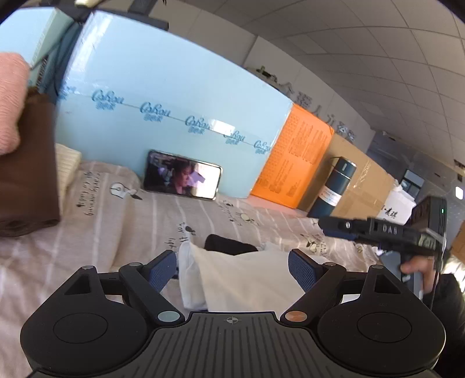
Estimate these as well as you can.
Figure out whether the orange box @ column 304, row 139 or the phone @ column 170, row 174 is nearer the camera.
phone
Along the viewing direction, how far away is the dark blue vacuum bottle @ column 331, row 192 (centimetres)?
60.4
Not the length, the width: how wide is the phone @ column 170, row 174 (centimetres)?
7.3
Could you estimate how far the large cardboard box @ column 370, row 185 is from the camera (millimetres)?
710
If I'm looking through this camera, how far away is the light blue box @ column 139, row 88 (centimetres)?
29.7
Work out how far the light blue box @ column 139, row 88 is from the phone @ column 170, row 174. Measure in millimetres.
167
